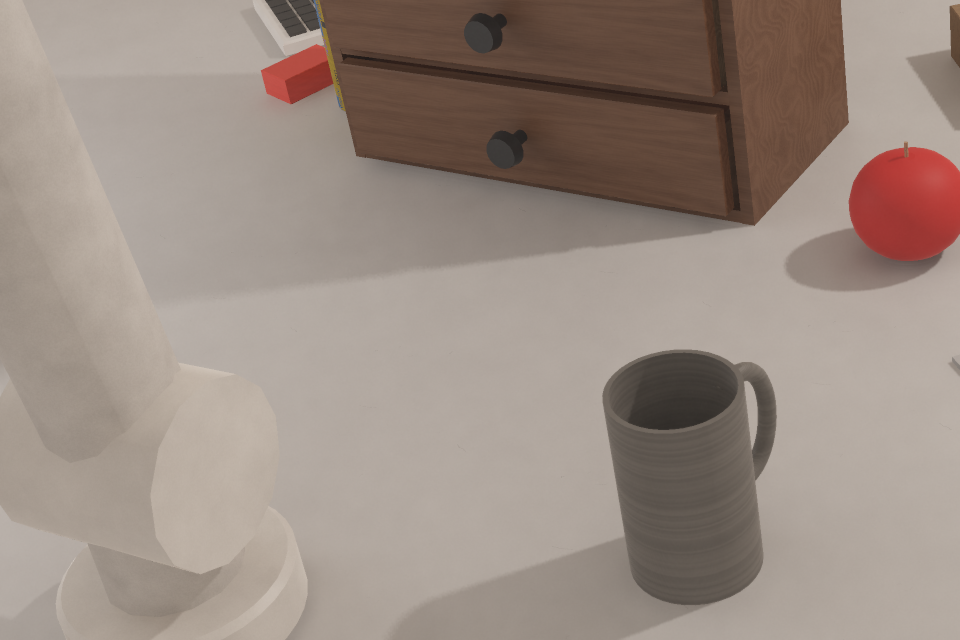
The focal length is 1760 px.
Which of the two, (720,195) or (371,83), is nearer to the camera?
(720,195)

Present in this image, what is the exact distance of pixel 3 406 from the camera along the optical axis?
886 millimetres

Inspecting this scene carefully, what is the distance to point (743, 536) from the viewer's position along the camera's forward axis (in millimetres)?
889

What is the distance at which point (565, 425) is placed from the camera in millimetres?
1049

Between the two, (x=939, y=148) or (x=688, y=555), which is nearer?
(x=688, y=555)

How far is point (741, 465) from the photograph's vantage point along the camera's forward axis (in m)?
0.87

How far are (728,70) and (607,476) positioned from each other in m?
0.30

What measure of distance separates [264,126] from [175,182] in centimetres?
10.1

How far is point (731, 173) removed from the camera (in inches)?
47.04

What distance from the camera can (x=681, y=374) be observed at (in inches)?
35.58

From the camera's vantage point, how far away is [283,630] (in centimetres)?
92.4

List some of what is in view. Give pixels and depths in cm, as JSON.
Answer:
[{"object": "mug", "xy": [689, 471], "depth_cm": 85.4}]

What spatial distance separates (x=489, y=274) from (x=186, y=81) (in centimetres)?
49.1

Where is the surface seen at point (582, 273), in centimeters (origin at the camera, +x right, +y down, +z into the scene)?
(6.9, -3.1, 118.8)

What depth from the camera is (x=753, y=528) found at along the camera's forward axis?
0.90 meters

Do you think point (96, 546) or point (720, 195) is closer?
point (96, 546)

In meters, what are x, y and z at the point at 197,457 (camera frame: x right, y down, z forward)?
(-0.138, 0.067, 0.860)

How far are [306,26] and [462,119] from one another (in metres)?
0.36
